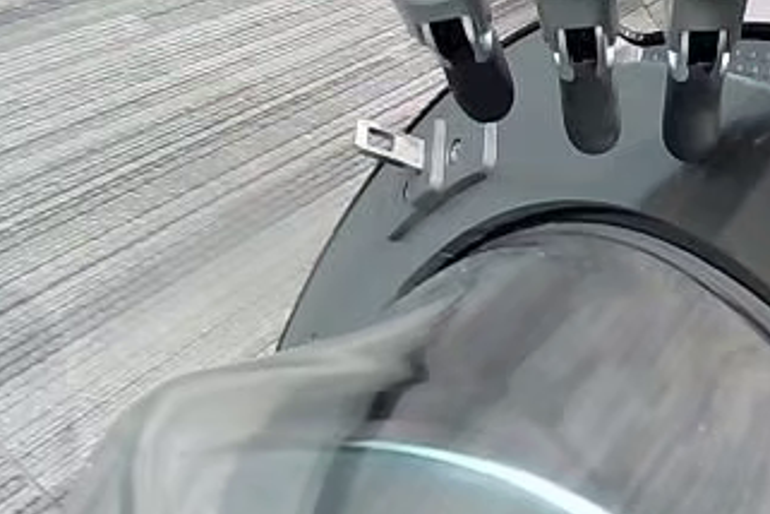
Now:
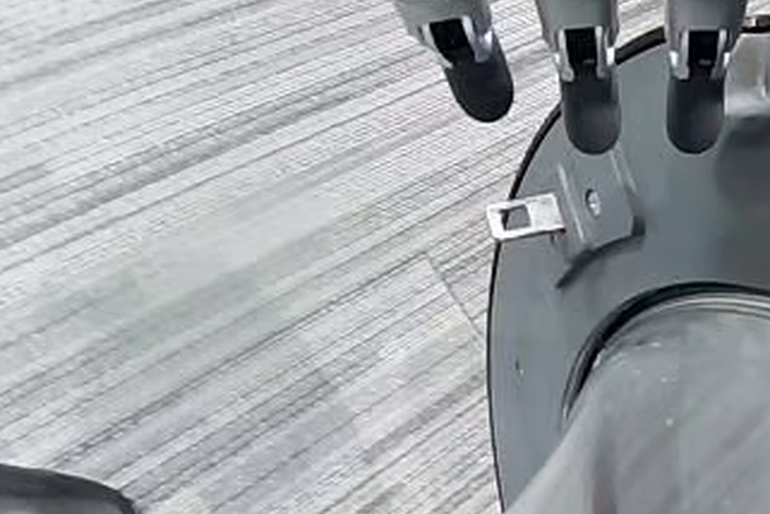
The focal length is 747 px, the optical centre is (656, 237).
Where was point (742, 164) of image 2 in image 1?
moved
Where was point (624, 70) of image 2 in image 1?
moved
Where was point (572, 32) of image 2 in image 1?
on the gripper
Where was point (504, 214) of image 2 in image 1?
moved
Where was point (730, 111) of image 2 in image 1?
moved
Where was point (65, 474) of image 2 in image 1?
out of view
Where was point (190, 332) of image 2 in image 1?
out of view
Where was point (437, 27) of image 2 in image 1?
on the gripper
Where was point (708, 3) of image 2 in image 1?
on the gripper
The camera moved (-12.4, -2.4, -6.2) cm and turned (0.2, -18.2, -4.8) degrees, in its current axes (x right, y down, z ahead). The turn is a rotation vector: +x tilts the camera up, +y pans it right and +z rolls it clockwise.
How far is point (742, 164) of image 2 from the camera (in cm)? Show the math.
Same point in image 1: it moved, so can't triangulate
Estimated depth ≈ 17.0 cm
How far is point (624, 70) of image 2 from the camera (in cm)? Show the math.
Same point in image 1: it moved, so can't triangulate
Estimated depth ≈ 18.4 cm
